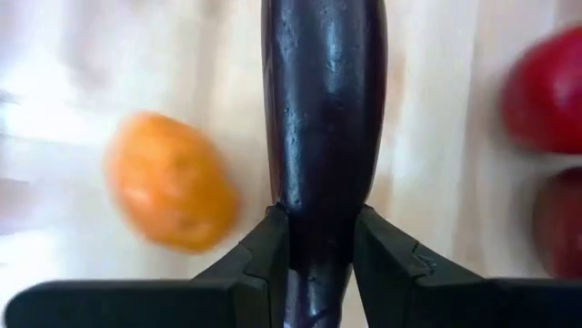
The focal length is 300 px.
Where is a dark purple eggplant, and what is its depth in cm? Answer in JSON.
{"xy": [324, 35], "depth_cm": 8.3}
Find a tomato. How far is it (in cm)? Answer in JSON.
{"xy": [542, 90], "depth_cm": 14.9}
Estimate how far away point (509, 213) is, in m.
0.189
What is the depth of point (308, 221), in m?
0.095
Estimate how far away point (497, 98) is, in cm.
19.3
